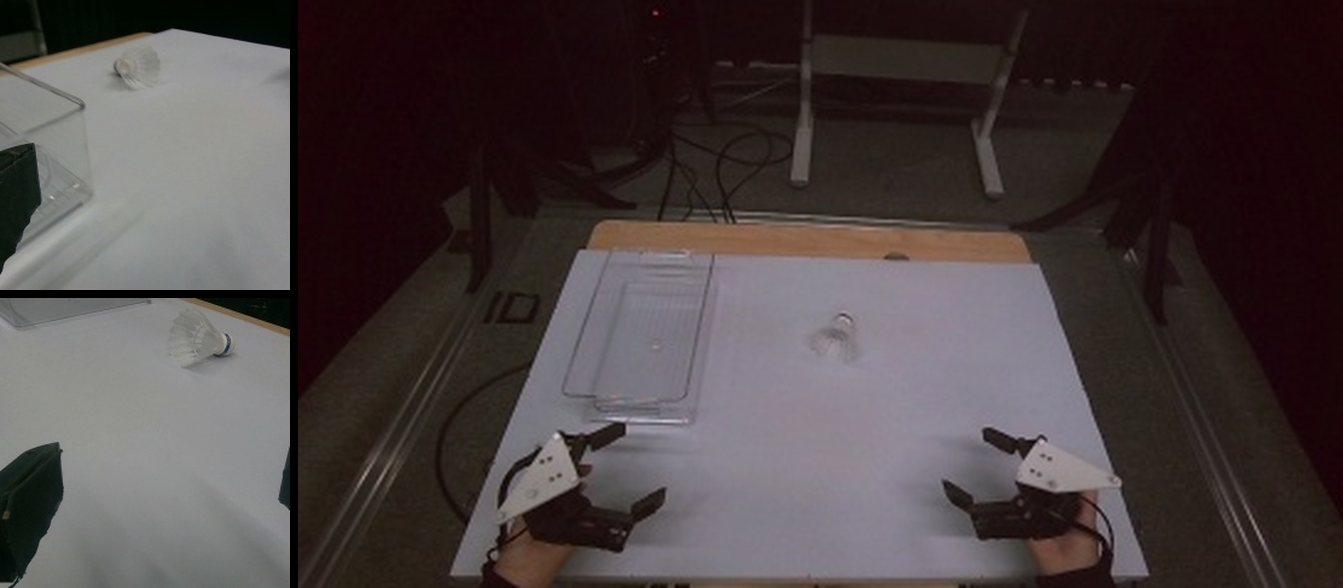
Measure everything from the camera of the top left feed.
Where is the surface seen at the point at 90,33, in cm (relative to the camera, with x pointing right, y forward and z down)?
(-22.8, 108.6, -46.4)

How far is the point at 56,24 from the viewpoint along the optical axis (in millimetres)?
1121

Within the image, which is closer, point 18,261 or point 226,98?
point 18,261

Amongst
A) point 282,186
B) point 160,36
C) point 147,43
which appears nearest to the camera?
point 282,186

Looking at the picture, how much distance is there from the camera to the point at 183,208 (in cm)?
19.7

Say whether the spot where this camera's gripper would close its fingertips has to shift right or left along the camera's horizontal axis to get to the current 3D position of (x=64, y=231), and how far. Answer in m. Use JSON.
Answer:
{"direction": "left", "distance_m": 0.064}

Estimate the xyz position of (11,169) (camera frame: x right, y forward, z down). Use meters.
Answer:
(-0.038, 0.074, 0.007)

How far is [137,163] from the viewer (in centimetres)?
23.7

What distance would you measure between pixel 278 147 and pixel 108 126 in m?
0.178

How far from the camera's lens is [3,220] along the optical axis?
69 mm

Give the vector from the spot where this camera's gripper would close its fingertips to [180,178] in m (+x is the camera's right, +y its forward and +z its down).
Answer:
(0.021, 0.111, 0.021)

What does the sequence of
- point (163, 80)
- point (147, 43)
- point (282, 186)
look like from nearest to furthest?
point (282, 186) → point (163, 80) → point (147, 43)

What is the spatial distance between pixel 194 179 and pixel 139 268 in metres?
0.092

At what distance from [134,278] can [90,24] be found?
1.097 m

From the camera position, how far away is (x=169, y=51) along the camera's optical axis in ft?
1.693

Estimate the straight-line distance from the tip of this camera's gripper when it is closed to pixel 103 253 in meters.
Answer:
0.087

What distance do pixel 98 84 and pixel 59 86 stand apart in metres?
0.054

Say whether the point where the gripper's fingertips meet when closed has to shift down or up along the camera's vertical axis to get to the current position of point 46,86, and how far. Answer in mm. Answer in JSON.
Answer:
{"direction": "up", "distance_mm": 50}

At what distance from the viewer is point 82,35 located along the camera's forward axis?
110.5 centimetres

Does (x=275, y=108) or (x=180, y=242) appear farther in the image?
(x=275, y=108)

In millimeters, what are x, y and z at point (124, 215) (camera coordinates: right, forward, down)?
(-15, 190, 51)

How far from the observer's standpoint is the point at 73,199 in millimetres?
195

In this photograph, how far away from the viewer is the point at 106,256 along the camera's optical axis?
16.3 centimetres

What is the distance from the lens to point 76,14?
106.3cm

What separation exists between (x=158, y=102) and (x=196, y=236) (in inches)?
7.89

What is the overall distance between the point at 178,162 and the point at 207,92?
0.545 ft

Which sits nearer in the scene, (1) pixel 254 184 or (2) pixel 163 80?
(1) pixel 254 184
